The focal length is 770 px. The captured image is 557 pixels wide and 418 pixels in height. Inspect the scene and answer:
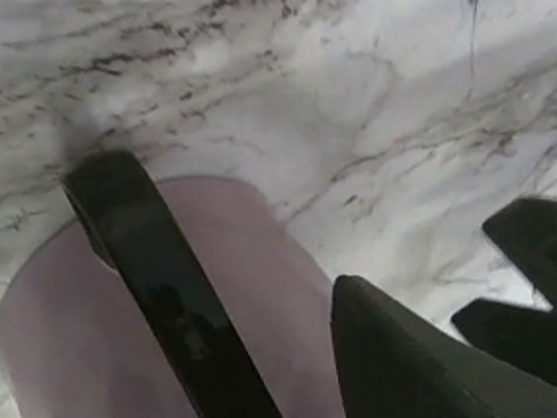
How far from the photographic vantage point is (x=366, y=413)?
0.12 m

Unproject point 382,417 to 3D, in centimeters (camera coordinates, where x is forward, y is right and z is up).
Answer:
(10.8, 1.4, -2.8)

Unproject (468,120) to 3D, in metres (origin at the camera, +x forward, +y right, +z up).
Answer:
(0.246, 0.058, 0.028)

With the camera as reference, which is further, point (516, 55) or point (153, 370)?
point (516, 55)

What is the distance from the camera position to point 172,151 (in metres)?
0.18

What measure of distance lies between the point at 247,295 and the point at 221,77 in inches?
2.00

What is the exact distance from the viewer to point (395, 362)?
106 millimetres

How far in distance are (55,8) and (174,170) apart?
0.06 m

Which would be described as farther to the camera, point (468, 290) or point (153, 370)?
point (468, 290)

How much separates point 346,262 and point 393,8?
0.10 metres

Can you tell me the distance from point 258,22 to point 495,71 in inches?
3.70

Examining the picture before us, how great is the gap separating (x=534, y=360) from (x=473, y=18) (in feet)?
0.33

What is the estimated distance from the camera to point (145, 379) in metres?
0.16

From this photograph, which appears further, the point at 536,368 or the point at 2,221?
the point at 536,368

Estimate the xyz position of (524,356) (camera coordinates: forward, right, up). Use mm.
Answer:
(237, 71, -43)

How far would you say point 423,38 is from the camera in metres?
0.21

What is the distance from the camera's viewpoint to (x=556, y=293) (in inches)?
6.52

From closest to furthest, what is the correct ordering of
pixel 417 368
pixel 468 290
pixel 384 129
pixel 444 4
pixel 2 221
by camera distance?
1. pixel 417 368
2. pixel 2 221
3. pixel 444 4
4. pixel 384 129
5. pixel 468 290

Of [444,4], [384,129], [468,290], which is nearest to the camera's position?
[444,4]

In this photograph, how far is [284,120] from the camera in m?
0.20

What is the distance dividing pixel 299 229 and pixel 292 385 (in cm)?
8.5

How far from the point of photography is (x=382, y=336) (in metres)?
0.11

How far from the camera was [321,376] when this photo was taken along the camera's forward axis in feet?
0.53
